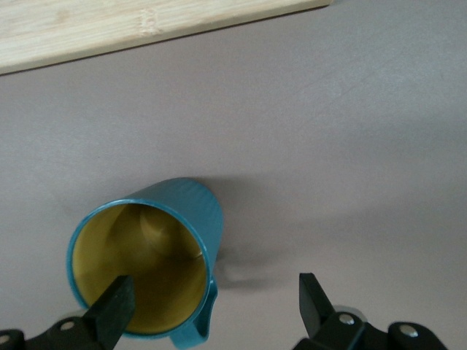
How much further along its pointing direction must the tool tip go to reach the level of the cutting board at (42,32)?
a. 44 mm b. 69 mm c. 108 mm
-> b.
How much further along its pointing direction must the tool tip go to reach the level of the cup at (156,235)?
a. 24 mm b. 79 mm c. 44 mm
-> b.
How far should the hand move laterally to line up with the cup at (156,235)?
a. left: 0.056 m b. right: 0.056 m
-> a.
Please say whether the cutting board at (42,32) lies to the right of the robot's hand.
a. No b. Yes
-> a.
